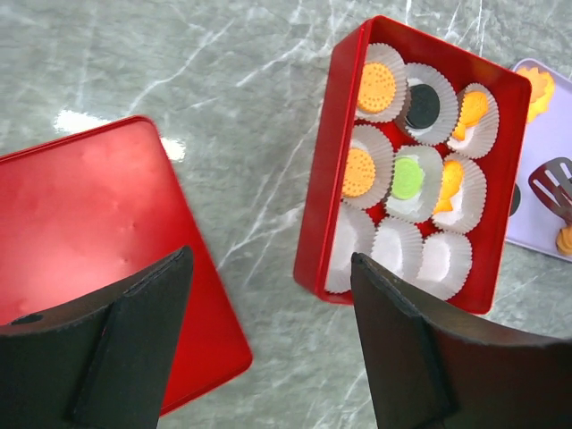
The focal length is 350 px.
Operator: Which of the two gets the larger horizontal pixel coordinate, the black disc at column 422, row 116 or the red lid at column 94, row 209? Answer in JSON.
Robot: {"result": "the black disc"}
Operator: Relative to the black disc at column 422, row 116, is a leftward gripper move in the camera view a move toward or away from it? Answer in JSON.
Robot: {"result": "away from"}
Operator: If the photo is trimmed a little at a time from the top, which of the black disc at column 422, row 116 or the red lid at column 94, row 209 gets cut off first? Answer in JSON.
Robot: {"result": "the black disc"}
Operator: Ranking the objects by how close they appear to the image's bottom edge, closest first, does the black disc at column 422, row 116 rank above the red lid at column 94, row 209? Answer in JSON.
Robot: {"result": "no"}
